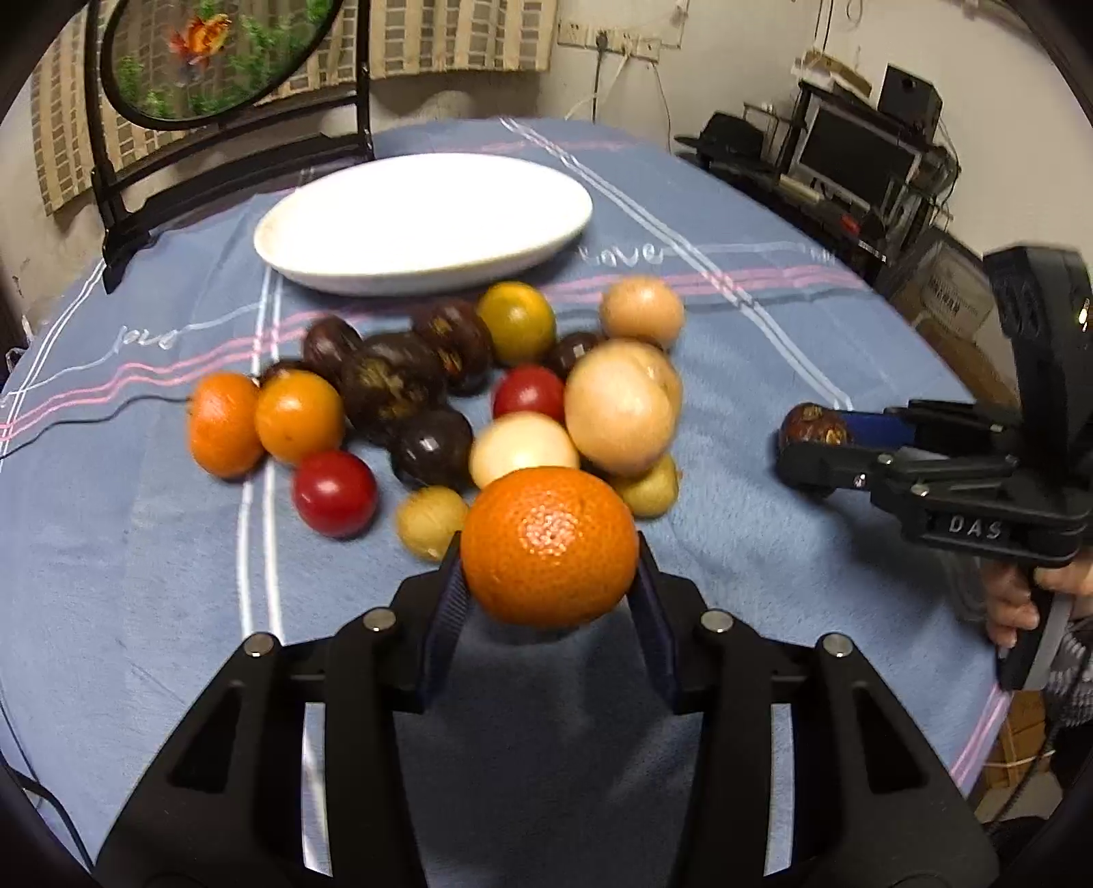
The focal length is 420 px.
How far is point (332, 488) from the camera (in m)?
0.128
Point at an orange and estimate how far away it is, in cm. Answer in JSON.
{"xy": [546, 546], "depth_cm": 9.0}
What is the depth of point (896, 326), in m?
0.289
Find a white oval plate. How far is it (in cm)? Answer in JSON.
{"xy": [437, 276], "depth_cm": 20.1}
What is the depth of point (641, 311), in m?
0.194
